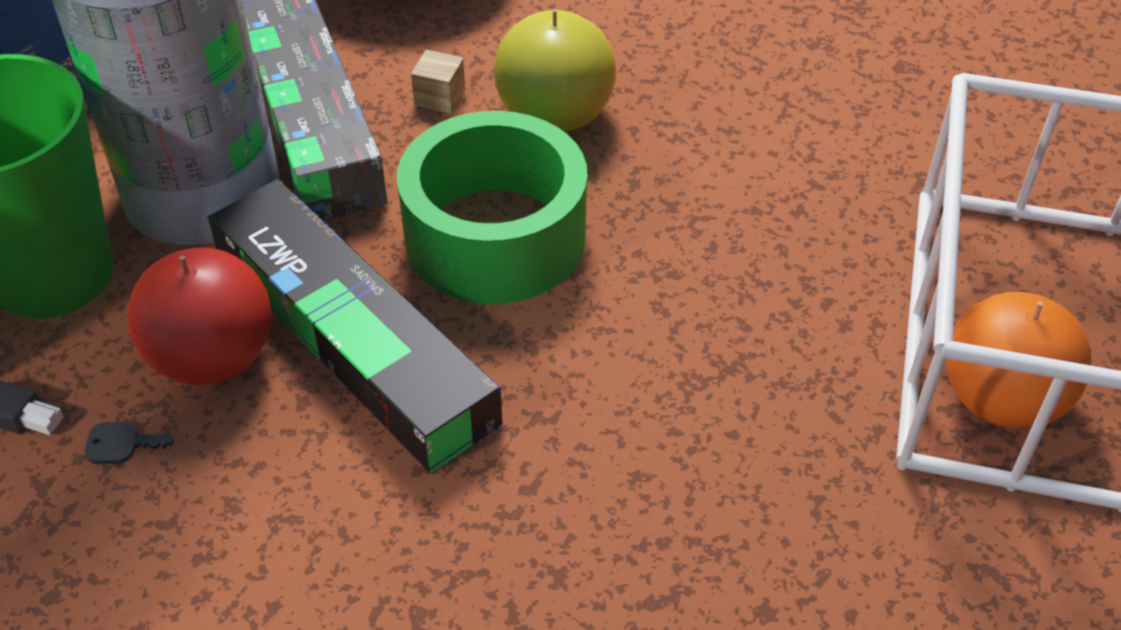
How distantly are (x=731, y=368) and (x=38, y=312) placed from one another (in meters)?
0.357

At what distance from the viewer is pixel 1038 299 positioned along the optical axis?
0.618 metres

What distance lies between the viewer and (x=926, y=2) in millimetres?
871

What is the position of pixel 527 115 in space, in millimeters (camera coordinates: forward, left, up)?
(720, 18, 109)

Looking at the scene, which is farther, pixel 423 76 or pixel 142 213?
pixel 423 76

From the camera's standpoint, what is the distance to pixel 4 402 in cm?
63.3

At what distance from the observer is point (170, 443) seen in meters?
0.632

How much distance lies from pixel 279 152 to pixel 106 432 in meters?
0.212

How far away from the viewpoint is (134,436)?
633mm

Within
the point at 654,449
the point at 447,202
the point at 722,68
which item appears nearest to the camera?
the point at 654,449

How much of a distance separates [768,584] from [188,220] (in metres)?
0.359

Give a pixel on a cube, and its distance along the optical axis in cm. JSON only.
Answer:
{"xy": [438, 81], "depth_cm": 78.0}

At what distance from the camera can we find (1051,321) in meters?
0.607

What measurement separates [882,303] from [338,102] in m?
0.320

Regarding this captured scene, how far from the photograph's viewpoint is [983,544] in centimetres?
59.8

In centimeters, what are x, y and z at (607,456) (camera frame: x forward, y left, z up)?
(63.0, -2.2, -6.7)

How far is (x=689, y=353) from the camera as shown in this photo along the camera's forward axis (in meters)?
0.672

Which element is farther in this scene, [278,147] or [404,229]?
[278,147]
